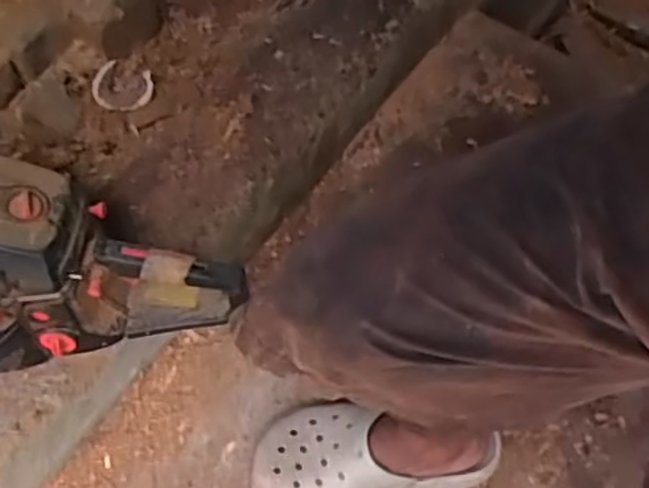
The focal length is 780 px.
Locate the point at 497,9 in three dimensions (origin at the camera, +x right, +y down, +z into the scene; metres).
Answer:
(0.400, -0.540, 1.803)

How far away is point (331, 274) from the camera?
472mm

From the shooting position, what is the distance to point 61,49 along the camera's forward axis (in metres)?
1.072

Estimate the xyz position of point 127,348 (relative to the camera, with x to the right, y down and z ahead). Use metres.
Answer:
(-0.225, 0.119, 0.891)

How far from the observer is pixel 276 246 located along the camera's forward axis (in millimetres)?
1072

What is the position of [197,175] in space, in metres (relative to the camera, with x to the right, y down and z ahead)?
(-0.156, -0.085, 0.959)

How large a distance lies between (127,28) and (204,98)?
0.546 feet

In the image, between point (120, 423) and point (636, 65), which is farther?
point (636, 65)

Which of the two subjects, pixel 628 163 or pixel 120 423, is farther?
pixel 120 423

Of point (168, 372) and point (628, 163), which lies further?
point (168, 372)

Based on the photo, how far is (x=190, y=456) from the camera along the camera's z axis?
3.028 ft

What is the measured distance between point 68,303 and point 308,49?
0.510 metres

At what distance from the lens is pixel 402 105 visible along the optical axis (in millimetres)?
1207

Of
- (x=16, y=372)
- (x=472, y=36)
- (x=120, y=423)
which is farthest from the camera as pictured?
(x=472, y=36)

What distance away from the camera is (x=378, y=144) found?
117.9 cm

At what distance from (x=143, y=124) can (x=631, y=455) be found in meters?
0.841

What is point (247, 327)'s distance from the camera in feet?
1.721

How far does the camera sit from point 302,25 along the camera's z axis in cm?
116.3

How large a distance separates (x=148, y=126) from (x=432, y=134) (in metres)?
0.435

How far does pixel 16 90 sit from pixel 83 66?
106mm

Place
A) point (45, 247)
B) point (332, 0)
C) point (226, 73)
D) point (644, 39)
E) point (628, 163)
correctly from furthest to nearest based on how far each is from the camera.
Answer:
point (644, 39)
point (332, 0)
point (226, 73)
point (45, 247)
point (628, 163)

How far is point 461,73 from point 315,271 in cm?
84.9

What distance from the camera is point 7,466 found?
0.799 m
